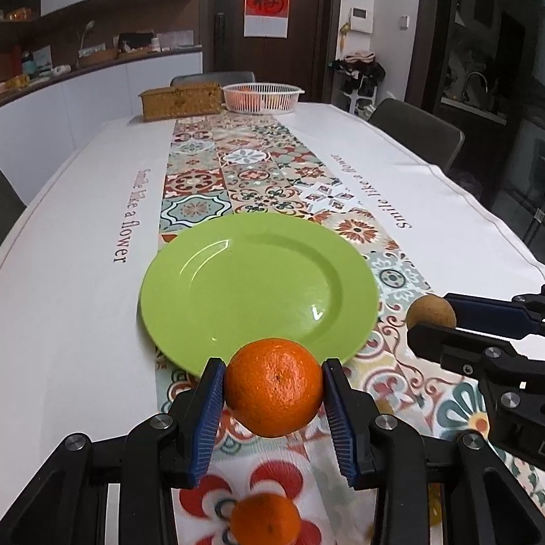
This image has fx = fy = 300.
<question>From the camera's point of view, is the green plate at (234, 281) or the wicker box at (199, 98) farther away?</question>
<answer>The wicker box</answer>
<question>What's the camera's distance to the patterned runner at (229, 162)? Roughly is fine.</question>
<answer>Around 51 cm</answer>
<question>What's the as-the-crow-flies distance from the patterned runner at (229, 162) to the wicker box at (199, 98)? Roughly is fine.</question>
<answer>Around 46 cm</answer>
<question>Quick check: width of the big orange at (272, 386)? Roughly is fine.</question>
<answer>Around 4 cm</answer>
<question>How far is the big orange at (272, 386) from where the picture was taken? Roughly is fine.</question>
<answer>Around 10 cm</answer>
